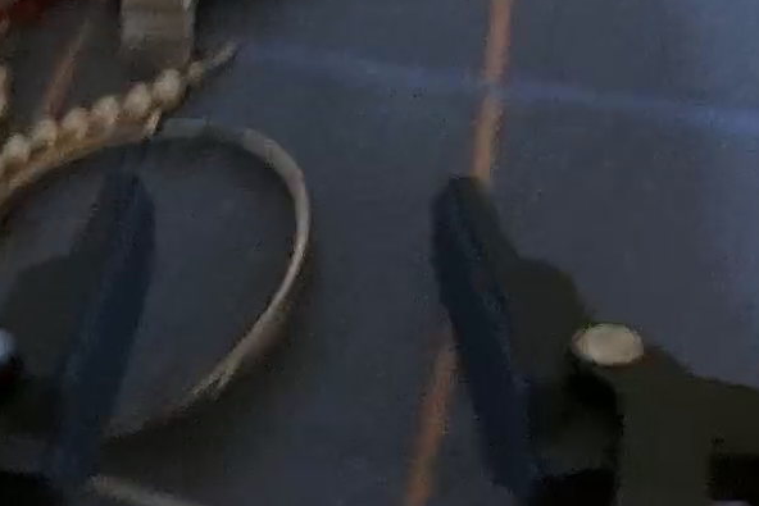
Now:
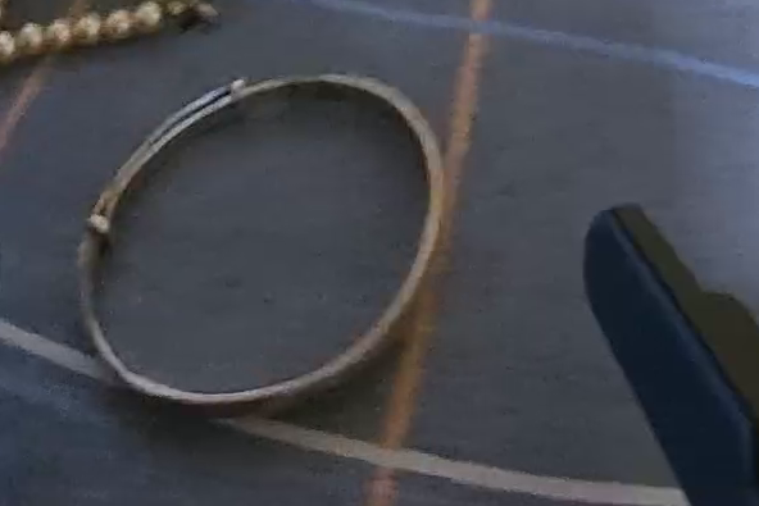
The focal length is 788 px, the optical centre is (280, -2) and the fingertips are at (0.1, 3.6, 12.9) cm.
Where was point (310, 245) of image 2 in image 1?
[315, 345]
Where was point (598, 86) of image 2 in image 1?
[625, 151]
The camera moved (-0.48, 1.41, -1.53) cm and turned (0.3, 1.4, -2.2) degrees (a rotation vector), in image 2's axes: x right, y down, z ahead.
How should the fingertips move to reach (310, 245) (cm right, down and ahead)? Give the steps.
Same point in image 1: (315, 345)
Lens distortion: too large to triangulate
Depth by eye ≈ 13.6 cm
Right of the camera = (x − centre x) × depth / focal length = (310 − 280) × 13.6 / 788 = 0.5 cm
Down from the camera = (y − centre y) × depth / focal length = (245 − (-2)) × 13.6 / 788 = 4.3 cm
From the fingertips = (right, down, depth) − fingertips = (0.5, 4.3, 13.6) − (0.1, 3.6, 12.9) = (0.4, 0.7, 0.7) cm
Between the fingers? yes
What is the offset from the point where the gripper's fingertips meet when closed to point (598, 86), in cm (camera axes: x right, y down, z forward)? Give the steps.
Same point in image 1: (625, 151)
Lens distortion: too large to triangulate
Depth by eye ≈ 15.6 cm
Right of the camera ≈ 6.7 cm
Down from the camera ≈ 1.9 cm
From the fingertips = (right, down, depth) − fingertips = (6.7, 1.9, 15.6) − (0.1, 3.6, 12.9) = (6.6, -1.7, 2.7) cm
Between the fingers? no
